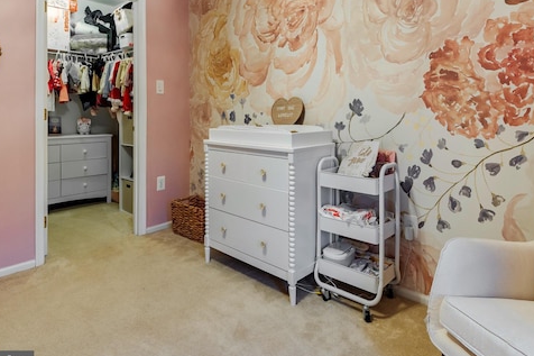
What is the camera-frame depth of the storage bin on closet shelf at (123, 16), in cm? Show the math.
Opposite edges: (123, 4), (124, 33)
Actual size parallel to the image plane ~ 28.4 cm
Size in the image = sqrt((124 - 123)**2 + (33 - 4)**2) = 29 px
Focal length ~ 330 px
Depth = focal length * actual size / size in the image = 330 * 28.4 / 29 = 323.2 cm
